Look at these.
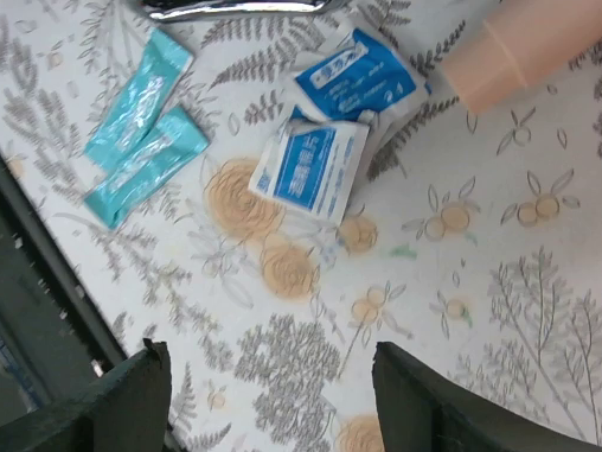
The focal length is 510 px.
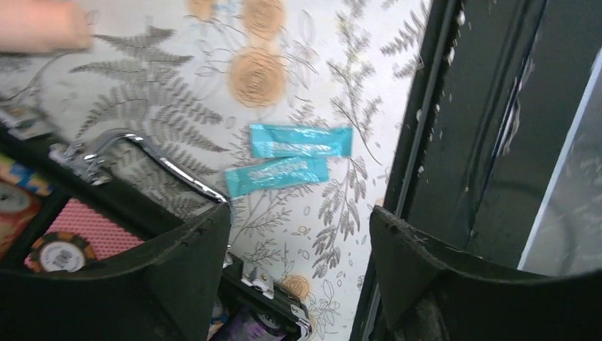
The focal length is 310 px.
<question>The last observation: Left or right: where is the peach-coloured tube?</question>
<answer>left</answer>
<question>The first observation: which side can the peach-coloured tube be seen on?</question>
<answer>right</answer>
